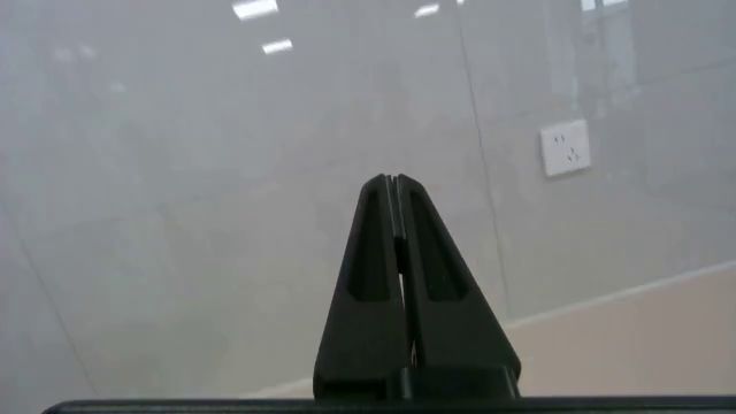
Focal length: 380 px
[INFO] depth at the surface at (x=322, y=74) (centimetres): 61
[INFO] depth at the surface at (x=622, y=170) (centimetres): 70
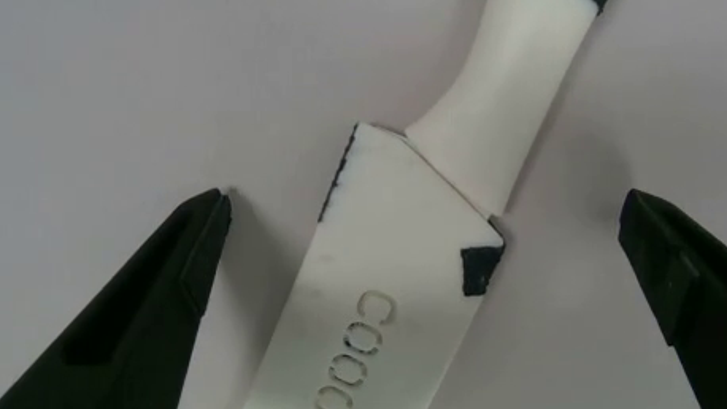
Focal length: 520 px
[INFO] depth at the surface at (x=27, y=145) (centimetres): 12
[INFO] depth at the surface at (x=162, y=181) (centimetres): 12
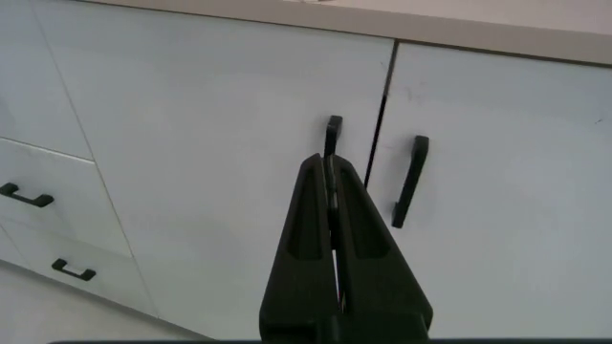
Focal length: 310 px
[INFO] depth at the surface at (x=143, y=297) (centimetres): 70
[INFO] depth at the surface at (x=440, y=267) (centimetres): 38
